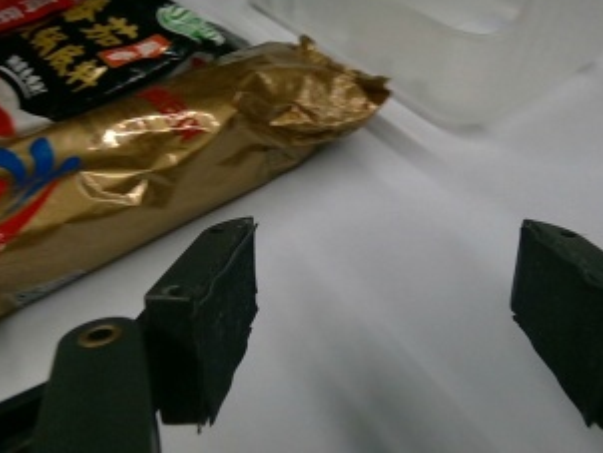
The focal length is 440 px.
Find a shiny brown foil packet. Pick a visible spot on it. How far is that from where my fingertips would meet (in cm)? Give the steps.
Where the fingertips would meet: at (377, 238), depth ≈ 11.2 cm
Shiny brown foil packet: at (48, 204), depth ≈ 13.4 cm
Forward = object depth − fingertip depth = 13.4 − 11.2 = 2.2 cm
Right of the fingertips ≈ -10.0 cm
Down from the fingertips ≈ -0.9 cm
Distance = √(forward² + right² + down²) = √(2.2² + (-10.0)² + (-0.9)²) = 10.3 cm
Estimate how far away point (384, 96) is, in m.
0.178
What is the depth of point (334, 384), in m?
0.132
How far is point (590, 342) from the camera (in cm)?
7.3
